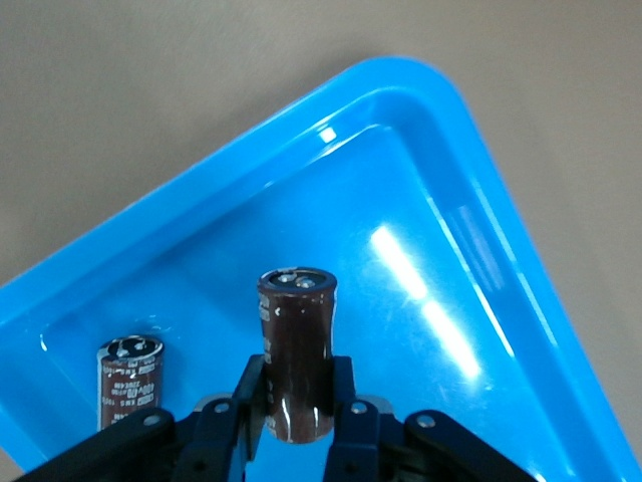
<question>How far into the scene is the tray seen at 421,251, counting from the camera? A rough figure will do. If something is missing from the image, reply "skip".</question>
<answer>Around 20 cm</answer>
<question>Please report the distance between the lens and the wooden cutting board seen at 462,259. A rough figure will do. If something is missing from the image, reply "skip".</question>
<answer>skip</answer>
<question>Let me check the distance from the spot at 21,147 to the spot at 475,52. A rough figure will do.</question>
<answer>Around 23 cm</answer>
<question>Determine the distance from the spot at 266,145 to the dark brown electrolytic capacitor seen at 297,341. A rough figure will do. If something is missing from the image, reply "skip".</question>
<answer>Around 8 cm</answer>
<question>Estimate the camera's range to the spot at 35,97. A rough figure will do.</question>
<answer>Around 18 cm</answer>
